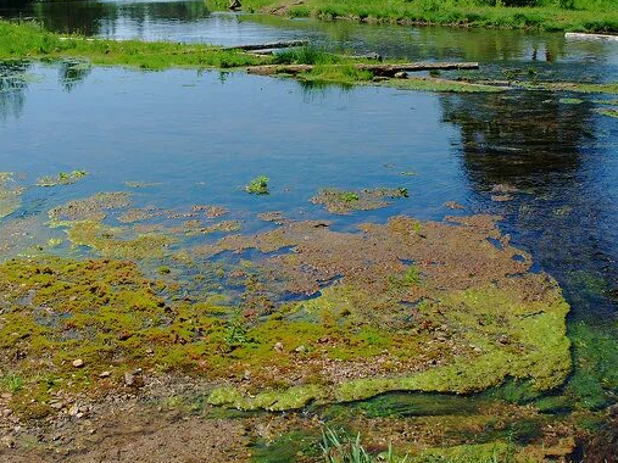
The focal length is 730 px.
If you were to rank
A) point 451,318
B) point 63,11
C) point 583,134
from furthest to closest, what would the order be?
point 63,11 → point 583,134 → point 451,318

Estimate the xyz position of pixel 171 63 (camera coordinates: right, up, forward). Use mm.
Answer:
(-5453, 6631, 28046)

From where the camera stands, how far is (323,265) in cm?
964

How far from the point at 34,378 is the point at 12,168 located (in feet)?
26.6

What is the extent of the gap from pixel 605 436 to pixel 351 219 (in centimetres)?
552

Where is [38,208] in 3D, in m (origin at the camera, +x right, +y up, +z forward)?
(-4.37, 0.35, 11.25)

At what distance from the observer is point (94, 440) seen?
19.0ft

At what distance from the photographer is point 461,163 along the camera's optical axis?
15190 millimetres

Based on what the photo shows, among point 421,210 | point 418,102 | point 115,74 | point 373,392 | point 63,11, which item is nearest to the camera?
point 373,392

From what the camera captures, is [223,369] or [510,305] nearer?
[223,369]

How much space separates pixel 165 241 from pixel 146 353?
3146mm

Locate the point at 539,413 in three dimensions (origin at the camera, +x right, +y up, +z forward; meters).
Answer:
(1.87, -1.51, 6.80)

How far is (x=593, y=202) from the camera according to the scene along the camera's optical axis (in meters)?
12.9

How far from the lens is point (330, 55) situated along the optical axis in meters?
27.6

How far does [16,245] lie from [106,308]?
8.46 ft

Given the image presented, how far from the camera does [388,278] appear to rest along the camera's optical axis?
30.8ft

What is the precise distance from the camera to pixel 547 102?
21726 mm

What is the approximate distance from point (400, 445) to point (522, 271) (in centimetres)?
448

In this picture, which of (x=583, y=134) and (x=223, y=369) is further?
(x=583, y=134)

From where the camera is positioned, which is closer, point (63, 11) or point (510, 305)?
point (510, 305)

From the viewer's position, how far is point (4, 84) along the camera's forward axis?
2322 cm

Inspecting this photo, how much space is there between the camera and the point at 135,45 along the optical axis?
30.7 meters

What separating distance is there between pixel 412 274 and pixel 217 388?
3630 millimetres
